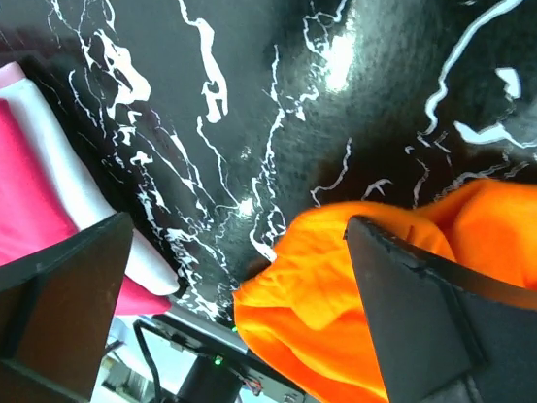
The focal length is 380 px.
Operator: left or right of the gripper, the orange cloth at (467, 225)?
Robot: Right.
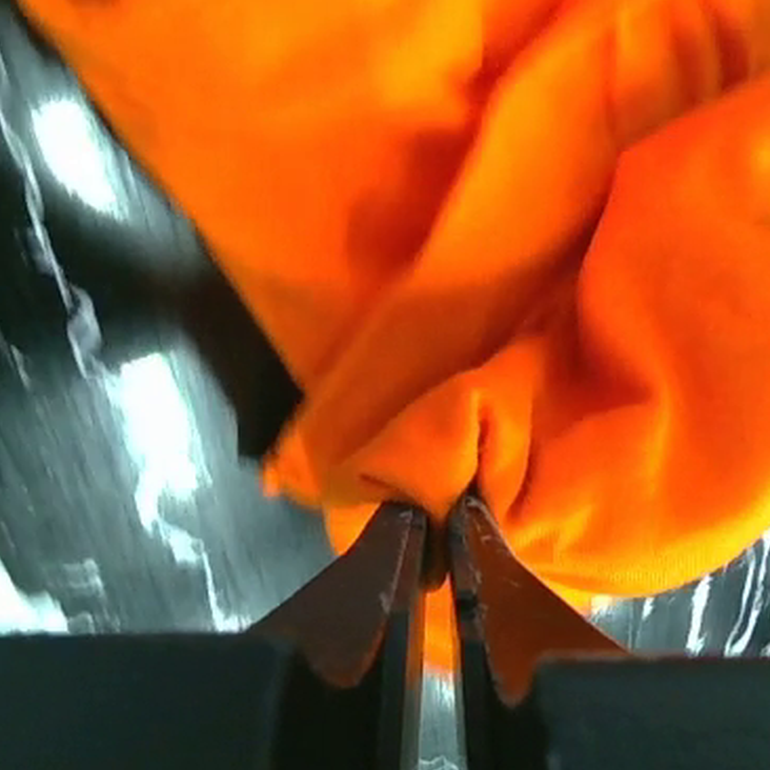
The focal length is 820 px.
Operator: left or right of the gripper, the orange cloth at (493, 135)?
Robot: Right.
